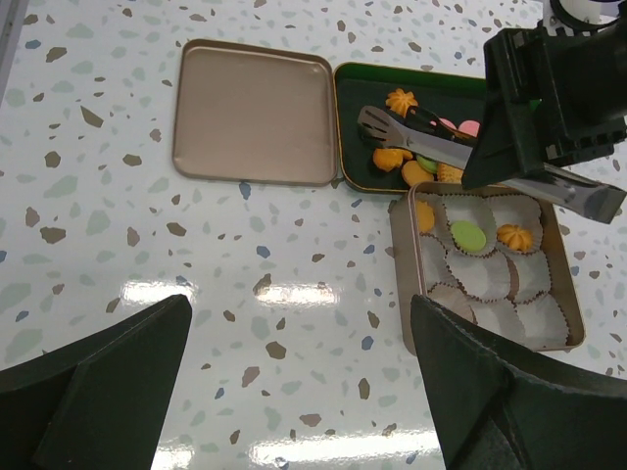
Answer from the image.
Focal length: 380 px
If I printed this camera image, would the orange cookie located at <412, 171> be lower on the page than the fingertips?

No.

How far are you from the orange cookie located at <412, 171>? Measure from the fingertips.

Looks like 35.8 centimeters.

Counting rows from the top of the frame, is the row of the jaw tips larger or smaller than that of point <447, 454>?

The row number is smaller for the jaw tips.

